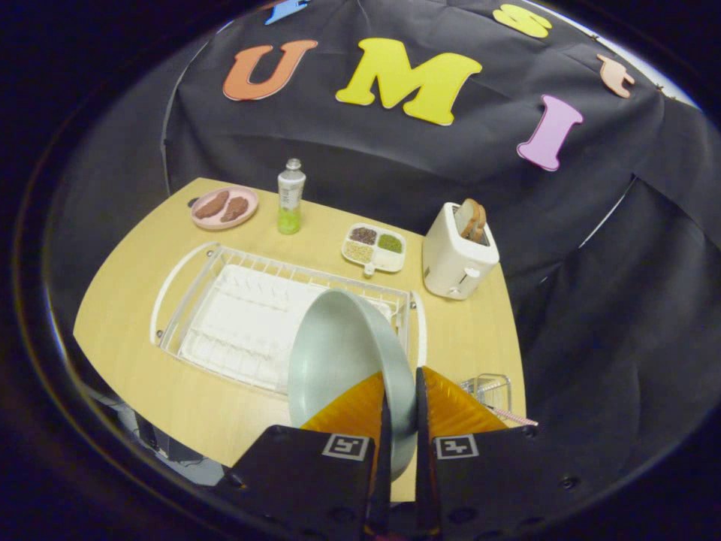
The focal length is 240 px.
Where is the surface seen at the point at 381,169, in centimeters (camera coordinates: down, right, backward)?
(-36.1, 5.3, -69.4)

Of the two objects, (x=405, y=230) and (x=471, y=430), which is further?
(x=405, y=230)

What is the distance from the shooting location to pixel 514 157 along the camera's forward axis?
558 mm

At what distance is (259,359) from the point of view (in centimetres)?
35.2

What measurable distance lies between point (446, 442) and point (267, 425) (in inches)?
13.83

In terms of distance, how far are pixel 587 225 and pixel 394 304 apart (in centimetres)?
84.0

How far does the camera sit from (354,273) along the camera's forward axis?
0.57 metres

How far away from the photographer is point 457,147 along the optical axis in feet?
1.94

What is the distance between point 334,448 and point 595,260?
1.00 meters

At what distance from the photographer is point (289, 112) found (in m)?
0.57

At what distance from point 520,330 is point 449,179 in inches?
31.67

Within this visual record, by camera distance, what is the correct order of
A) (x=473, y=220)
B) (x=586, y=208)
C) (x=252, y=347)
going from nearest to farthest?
(x=252, y=347)
(x=473, y=220)
(x=586, y=208)

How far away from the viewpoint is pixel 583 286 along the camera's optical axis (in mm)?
600

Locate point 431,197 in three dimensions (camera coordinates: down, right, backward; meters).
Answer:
(-0.273, 0.221, -0.730)

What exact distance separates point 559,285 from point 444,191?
0.65 metres

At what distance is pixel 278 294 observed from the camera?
46.6cm

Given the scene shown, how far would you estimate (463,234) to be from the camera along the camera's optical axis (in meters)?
0.51

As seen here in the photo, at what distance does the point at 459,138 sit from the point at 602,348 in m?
0.89

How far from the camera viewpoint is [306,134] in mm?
633

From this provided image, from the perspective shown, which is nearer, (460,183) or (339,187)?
(460,183)

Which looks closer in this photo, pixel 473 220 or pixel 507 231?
pixel 473 220

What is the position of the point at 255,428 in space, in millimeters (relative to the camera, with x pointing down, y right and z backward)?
(272, -182, -266)

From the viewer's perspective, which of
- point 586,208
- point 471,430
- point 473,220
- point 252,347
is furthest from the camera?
point 586,208
